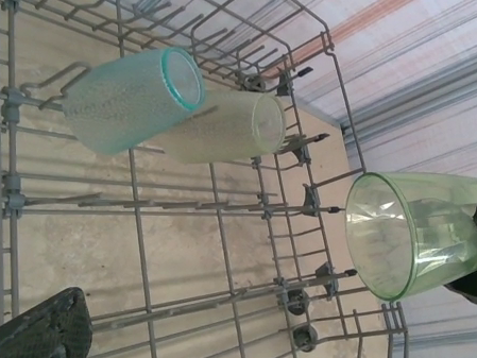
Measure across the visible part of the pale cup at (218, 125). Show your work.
Actual size ~ 7.2 cm
Opposite edges: (218, 90), (218, 162)
Size in pixels = 162 - 90 = 72 px
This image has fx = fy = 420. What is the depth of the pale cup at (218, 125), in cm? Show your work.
Depth = focal length * actual size / size in pixels = 420 * 7.2 / 72 = 42.0 cm
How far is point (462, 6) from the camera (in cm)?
67.1
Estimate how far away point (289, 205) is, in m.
0.661
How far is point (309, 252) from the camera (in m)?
0.660
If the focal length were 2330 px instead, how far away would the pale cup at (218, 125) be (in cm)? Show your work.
Depth = focal length * actual size / size in pixels = 2330 * 7.2 / 72 = 233.0 cm
